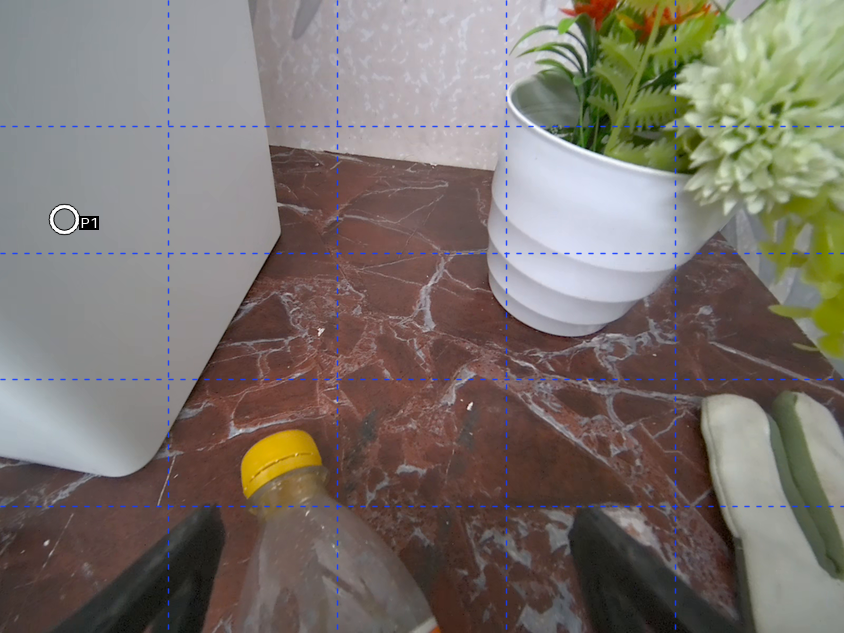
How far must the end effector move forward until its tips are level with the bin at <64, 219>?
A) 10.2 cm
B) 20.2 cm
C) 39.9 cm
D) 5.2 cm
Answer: D
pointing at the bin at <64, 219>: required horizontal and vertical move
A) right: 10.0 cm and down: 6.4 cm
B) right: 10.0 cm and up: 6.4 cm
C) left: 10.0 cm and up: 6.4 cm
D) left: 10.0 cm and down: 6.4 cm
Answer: C
